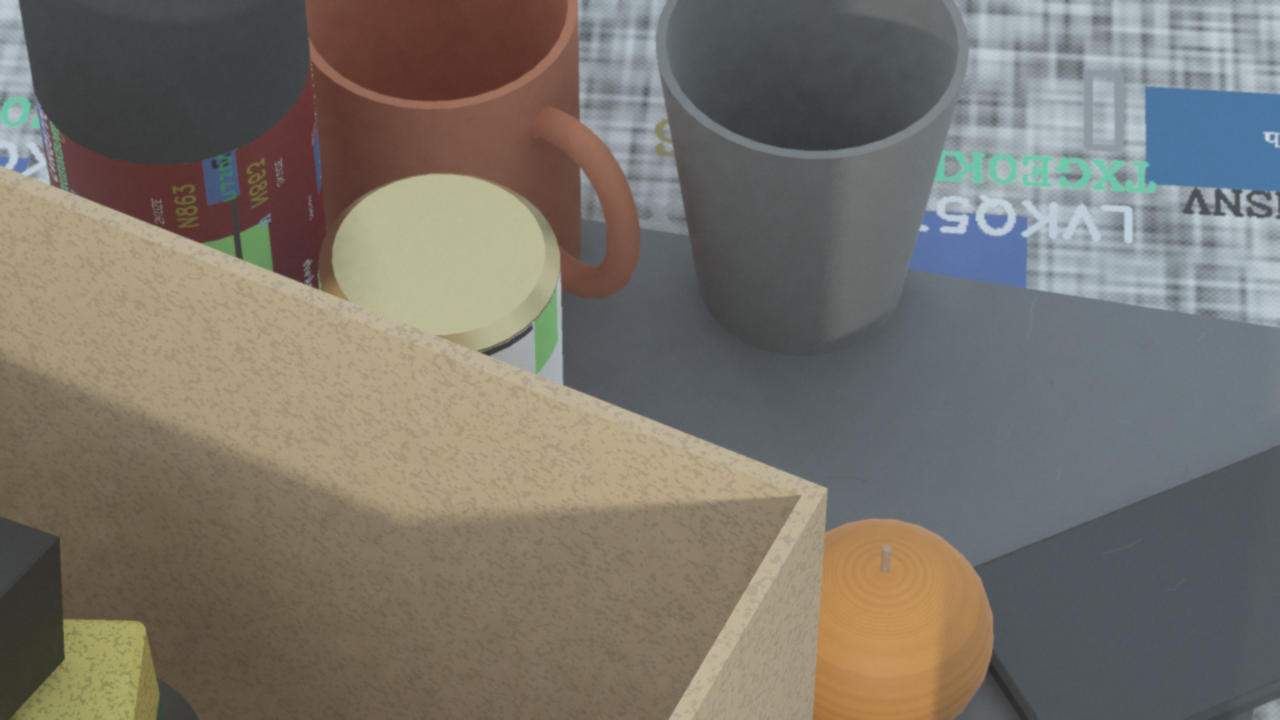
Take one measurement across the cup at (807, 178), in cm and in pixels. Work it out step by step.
True size ~ 7.5 cm
Opposite edges: (679, 178), (934, 178)
Size in pixels = 934 - 679 = 255 px
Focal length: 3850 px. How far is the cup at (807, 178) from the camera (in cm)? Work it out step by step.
Distance from the camera = focal length * true size / size in pixels = 3850 * 7.5 / 255 = 113.2 cm
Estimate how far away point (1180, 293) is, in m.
1.200
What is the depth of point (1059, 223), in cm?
121.8
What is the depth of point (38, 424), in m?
1.007
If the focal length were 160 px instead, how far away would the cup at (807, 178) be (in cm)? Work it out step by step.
Distance from the camera = focal length * true size / size in pixels = 160 * 7.5 / 255 = 4.7 cm
